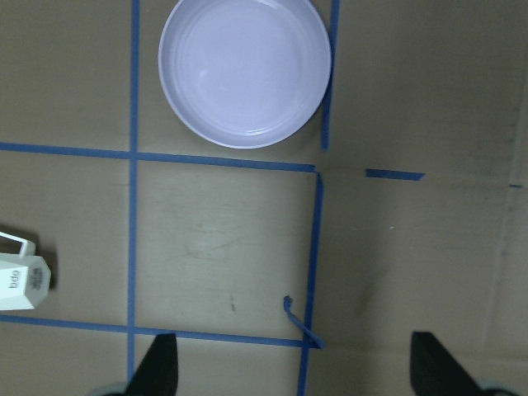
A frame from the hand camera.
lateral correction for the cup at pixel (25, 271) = left
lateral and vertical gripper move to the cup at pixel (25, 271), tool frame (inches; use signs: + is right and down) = -12.0, 2.4
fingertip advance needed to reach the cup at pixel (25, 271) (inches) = 11.6
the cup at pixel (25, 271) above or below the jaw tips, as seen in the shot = above
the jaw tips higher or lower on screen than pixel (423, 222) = lower
